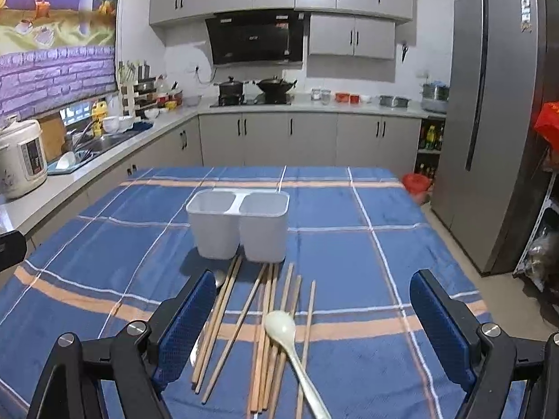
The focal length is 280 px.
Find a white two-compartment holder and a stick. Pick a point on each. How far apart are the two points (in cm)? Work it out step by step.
White two-compartment holder: pixel (226, 218), depth ≈ 38.8 cm
Stick: pixel (306, 344), depth ≈ 29.2 cm
Gap across the image ≈ 18.5 cm
Depth gap = 38.8 - 29.2 = 9.6 cm
Straight-line distance = √(gap across the image² + depth gap²) = √(18.5² + 9.6²) = 20.8 cm
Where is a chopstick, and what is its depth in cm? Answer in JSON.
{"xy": [295, 295], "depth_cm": 36.5}
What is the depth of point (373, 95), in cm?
273.1
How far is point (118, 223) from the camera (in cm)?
49.2
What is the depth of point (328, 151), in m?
2.415
